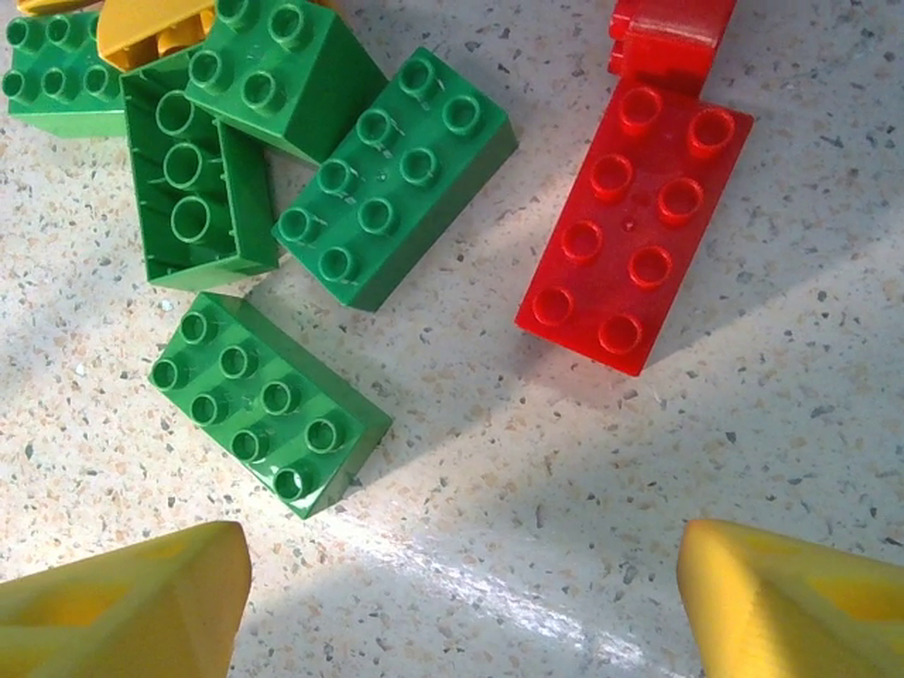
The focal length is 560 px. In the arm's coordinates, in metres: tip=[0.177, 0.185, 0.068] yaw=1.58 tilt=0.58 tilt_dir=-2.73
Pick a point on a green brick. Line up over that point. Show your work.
Green brick: pixel (269, 403)
Where the gripper would land: (515, 487)
Offset right in the picture ≈ -0.061 m
Offset up in the picture ≈ 0.024 m
Picture right, in the arm's axes = (cos(yaw), sin(yaw)) = (cos(1.58), sin(1.58)) = (-0.009, 1.000)
Picture up, in the arm's axes = (-sin(yaw), cos(yaw)) = (-1.000, -0.009)
Move = offset right * picture right + offset up * picture up = -0.061 * (-0.009, 1.000) + 0.024 * (-1.000, -0.009) = (-0.023, -0.061) m
Goal = tip + move = (0.177, 0.185) + (-0.023, -0.061) = (0.154, 0.124) m
Distance to move = sqrt((-0.023)^2 + (-0.061)^2) = 0.065 m
Lined up to begin with (within 0.02 m)? 0.065 >= 0.02, so no
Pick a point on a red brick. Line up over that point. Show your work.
Red brick: pixel (636, 226)
Where the gripper would land: (515, 487)
Offset right in the picture ≈ 0.033 m
Offset up in the picture ≈ 0.063 m
Picture right, in the arm's axes = (cos(yaw), sin(yaw)) = (cos(1.58), sin(1.58)) = (-0.009, 1.000)
Picture up, in the arm's axes = (-sin(yaw), cos(yaw)) = (-1.000, -0.009)
Move = offset right * picture right + offset up * picture up = 0.033 * (-0.009, 1.000) + 0.063 * (-1.000, -0.009) = (-0.063, 0.032) m
Goal = tip + move = (0.177, 0.185) + (-0.063, 0.032) = (0.114, 0.217) m
Distance to move = sqrt((-0.063)^2 + 0.032^2) = 0.071 m
Lined up to begin with (within 0.02 m)? 0.071 >= 0.02, so no
